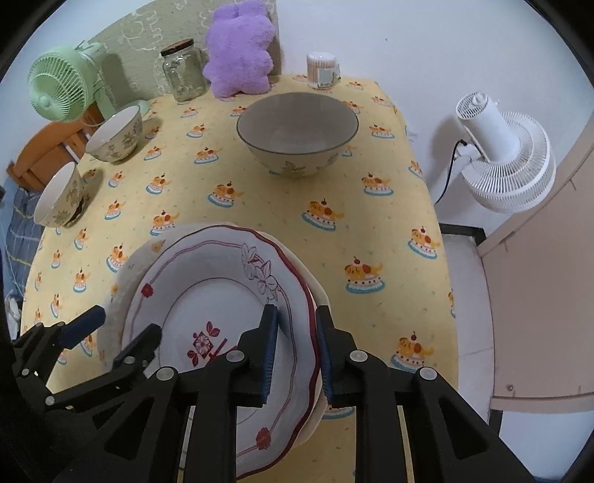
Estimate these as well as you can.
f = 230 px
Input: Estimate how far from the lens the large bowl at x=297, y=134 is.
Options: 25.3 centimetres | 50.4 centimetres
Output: 25.3 centimetres
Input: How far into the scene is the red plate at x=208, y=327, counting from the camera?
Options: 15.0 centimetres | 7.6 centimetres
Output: 15.0 centimetres
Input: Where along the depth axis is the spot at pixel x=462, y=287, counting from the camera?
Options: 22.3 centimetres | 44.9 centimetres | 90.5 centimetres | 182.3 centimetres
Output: 90.5 centimetres
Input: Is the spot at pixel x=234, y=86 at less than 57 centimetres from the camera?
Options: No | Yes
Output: Yes
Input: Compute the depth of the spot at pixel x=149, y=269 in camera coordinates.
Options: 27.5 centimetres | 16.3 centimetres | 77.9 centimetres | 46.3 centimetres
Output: 16.3 centimetres
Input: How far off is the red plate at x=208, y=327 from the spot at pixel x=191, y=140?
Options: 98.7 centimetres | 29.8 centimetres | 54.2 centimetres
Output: 29.8 centimetres
